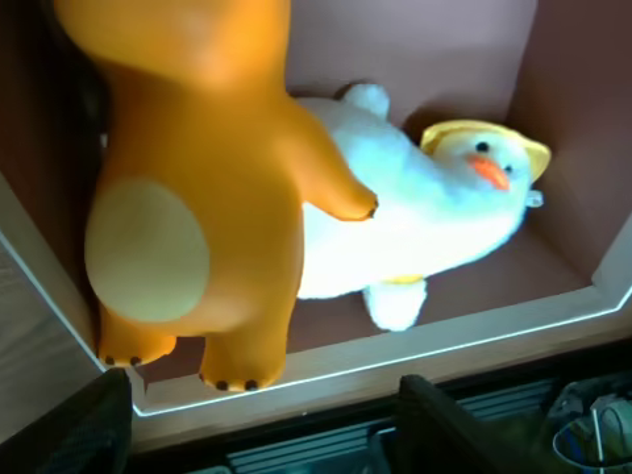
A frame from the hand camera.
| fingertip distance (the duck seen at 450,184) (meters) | 0.106 |
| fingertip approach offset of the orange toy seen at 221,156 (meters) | 0.031 |
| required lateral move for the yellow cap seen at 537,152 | right |
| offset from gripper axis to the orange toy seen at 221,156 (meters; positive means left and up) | 0.010, 0.044 |
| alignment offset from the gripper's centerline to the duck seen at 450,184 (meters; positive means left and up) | -0.068, 0.021 |
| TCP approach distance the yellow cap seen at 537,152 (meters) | 0.099 |
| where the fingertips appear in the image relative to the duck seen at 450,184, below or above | below |
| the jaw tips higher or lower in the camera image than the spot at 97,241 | lower |
